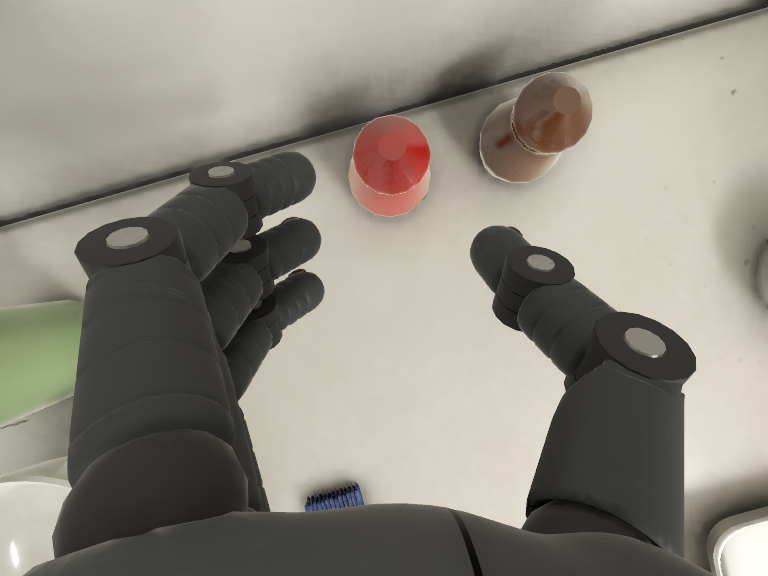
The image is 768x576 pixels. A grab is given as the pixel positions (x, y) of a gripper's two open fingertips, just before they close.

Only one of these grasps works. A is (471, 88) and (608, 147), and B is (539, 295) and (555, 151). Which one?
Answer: A

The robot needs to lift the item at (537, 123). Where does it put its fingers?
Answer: [[493, 88], [566, 176]]

